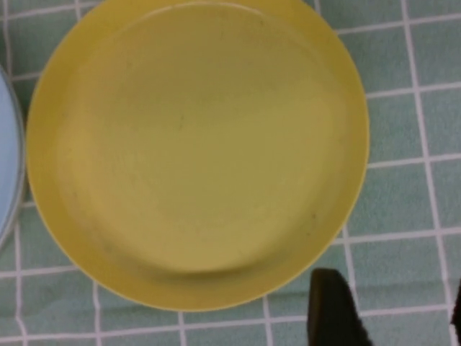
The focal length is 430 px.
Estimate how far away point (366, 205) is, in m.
0.257
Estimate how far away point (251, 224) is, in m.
0.262
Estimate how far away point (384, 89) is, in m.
0.262
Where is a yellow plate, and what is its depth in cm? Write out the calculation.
Pixel: (198, 143)
Edges: (27, 155), (368, 155)
Span in the image = 368 − 27 = 341 px
Physical span ≈ 20.5 cm
Distance from the camera = focal length × physical span / span in the image = 430 × 20.5 / 341 = 25.9 cm
